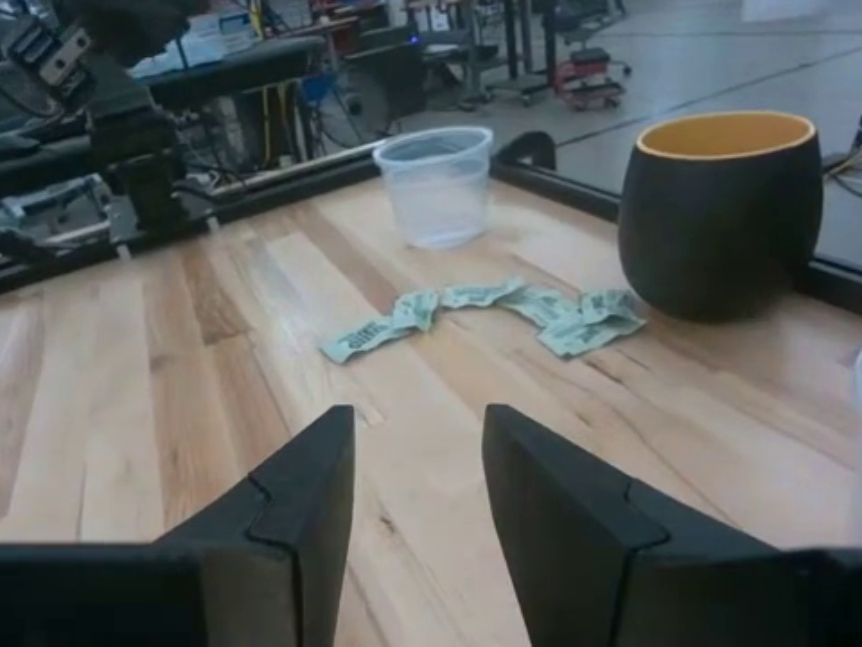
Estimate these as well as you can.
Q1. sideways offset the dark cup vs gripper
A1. Right by 174 millimeters

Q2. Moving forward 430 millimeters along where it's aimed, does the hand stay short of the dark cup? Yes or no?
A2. No

